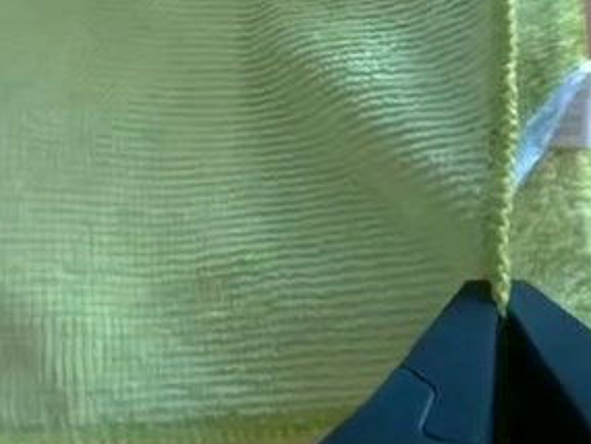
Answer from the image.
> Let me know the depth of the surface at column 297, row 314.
13.2 cm.
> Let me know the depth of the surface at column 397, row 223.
13.0 cm.
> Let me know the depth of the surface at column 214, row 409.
13.3 cm.
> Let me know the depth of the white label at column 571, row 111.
12.4 cm.
